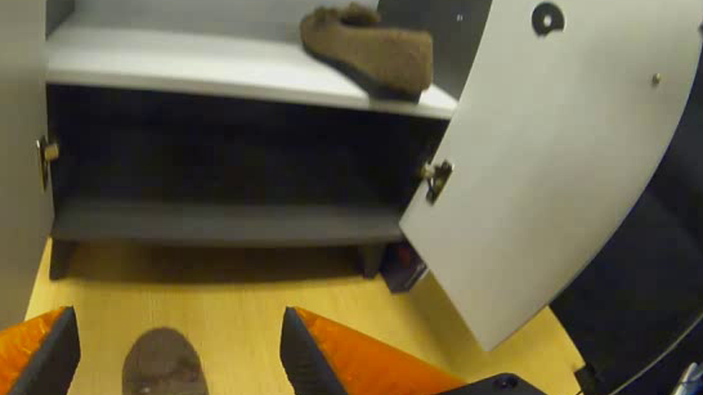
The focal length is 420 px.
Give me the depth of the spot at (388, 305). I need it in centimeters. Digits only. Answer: 63.8
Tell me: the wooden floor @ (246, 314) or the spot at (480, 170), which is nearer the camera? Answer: spot at (480, 170)
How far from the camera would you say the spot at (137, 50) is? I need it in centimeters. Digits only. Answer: 33.9
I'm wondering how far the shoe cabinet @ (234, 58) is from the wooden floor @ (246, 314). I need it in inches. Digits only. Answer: 14.7
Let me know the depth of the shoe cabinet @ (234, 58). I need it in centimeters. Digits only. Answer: 39.1
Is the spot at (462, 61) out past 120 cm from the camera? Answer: No
